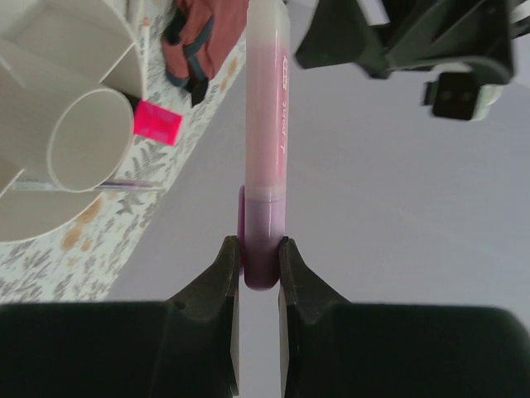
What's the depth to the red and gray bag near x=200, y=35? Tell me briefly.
About 38.8 centimetres from the camera.
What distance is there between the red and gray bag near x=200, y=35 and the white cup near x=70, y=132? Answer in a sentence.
It comes to 24.9 centimetres.
